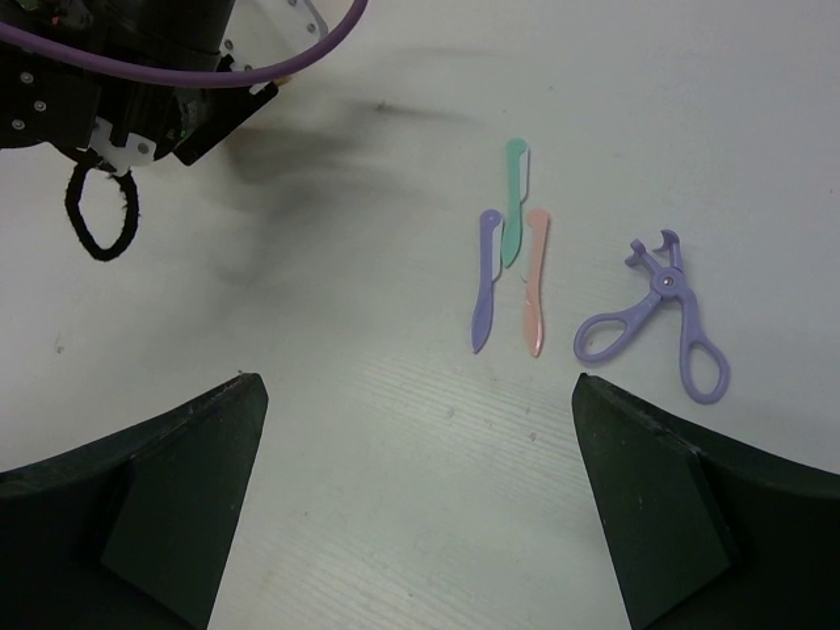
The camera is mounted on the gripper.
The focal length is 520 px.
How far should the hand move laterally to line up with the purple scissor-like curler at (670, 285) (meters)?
Right: 0.149 meters
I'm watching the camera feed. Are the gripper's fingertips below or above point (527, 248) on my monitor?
Below
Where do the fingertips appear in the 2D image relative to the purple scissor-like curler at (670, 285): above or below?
Below
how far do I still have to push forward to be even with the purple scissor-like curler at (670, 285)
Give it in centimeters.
13.0 centimeters
